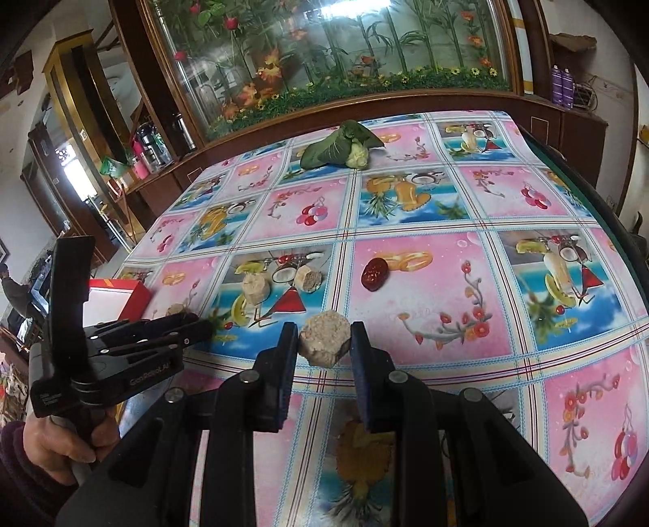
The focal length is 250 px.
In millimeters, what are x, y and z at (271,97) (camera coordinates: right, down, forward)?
(-269, -909, 1088)

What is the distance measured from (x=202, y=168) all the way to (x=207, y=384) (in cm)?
153.1

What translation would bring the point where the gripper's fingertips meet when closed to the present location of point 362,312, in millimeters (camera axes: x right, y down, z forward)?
(31, -1, 63)

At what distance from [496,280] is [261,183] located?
413 millimetres

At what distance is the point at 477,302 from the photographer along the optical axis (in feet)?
0.540

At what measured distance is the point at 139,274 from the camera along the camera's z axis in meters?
0.356

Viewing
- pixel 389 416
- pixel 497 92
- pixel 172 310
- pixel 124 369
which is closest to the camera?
pixel 389 416

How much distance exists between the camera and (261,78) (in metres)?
0.993

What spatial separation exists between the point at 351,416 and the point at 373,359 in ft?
0.248

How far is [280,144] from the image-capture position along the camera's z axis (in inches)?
20.20

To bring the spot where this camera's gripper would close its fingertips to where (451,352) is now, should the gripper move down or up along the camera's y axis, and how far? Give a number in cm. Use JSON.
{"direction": "down", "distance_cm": 2.1}

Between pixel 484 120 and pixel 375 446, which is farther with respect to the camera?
pixel 484 120

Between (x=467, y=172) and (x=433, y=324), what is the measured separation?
249 millimetres

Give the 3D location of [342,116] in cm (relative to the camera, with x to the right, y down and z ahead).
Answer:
(9.9, -73.2, 105.0)

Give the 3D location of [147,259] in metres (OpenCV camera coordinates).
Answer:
(-0.321, -0.014, 0.380)

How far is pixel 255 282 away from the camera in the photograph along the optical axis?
0.228 m

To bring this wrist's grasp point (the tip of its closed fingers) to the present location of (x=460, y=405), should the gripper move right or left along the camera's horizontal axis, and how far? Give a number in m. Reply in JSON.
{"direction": "right", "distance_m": 0.044}

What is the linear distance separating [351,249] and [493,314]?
0.475 feet

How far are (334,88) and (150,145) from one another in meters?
1.384

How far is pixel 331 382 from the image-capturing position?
6.25 inches

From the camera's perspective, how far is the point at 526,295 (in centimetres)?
15.0

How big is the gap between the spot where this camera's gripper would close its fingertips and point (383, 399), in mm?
61

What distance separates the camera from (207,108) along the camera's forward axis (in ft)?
3.837

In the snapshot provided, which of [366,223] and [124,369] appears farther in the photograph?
[366,223]

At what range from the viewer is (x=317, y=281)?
0.718 feet

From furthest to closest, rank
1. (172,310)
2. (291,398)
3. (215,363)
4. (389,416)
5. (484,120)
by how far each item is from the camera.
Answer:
(484,120)
(172,310)
(215,363)
(291,398)
(389,416)

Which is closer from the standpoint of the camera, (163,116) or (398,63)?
(398,63)
